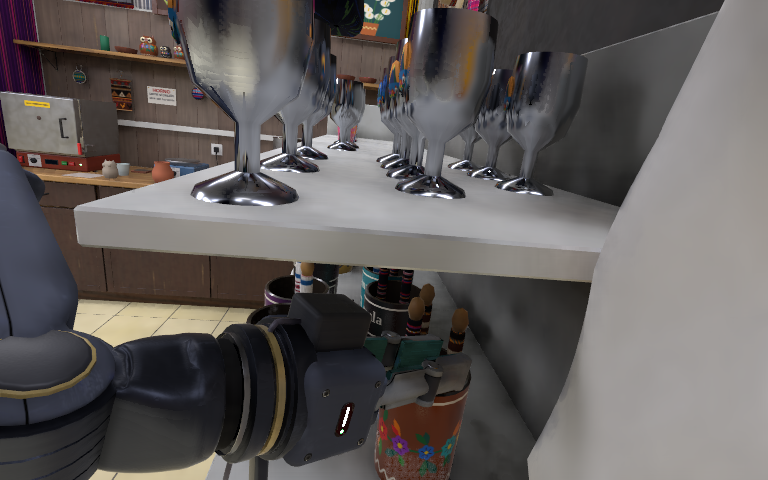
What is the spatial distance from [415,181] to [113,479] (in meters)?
1.770

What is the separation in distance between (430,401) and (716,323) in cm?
18.2

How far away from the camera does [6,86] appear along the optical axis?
7.910ft

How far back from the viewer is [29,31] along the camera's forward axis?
2.547m

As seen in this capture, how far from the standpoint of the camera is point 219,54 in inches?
5.86

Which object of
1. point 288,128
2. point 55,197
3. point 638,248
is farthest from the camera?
point 55,197

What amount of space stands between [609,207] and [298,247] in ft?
0.839

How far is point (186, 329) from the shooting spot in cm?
235.9

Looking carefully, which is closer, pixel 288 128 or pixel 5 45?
pixel 288 128

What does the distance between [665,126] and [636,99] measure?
0.235 meters

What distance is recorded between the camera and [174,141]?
2.880m

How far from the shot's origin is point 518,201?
10.66 inches

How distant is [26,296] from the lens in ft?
0.474

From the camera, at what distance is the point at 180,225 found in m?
0.143

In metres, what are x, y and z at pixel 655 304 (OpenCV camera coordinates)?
(0.078, 0.019, 0.108)

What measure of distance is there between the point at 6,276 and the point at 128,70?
3324mm

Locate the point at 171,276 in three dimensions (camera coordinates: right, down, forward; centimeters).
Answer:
(-142.5, 24.5, 251.0)

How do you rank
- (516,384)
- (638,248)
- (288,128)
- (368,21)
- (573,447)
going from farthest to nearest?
(368,21), (516,384), (288,128), (573,447), (638,248)

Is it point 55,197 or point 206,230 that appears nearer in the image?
point 206,230

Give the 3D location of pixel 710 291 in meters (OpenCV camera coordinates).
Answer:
(0.079, 0.012, 0.091)

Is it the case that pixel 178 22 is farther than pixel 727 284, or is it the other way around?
pixel 178 22

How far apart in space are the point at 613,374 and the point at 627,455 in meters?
0.024

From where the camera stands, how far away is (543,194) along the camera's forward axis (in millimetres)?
319
